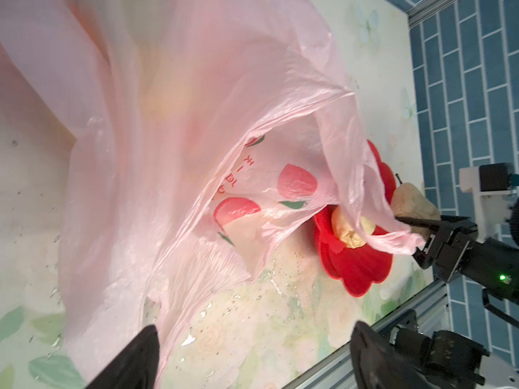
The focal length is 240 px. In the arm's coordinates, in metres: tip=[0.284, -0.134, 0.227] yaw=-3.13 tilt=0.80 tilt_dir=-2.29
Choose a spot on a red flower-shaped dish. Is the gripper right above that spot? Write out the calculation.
Red flower-shaped dish: pixel (361, 266)
Going straight down, the gripper lands at: (141, 261)
Gap right in the image ≈ 0.380 m
Gap up in the image ≈ -0.039 m
Image right, in the arm's axes = (cos(yaw), sin(yaw)) = (cos(-3.13), sin(-3.13)) = (-1.000, -0.012)
Image up, in the arm's axes = (-sin(yaw), cos(yaw)) = (0.012, -1.000)
Move = gap right * image right + gap up * image up = 0.380 * (-1.000, -0.012) + (-0.039) * (0.012, -1.000) = (-0.380, 0.034) m
Target = tip + move = (0.284, -0.134) + (-0.380, 0.034) = (-0.096, -0.100) m
Distance to move = sqrt((-0.380)^2 + 0.034^2) = 0.382 m
Lined up (within 0.02 m)? 0.382 >= 0.02, so no
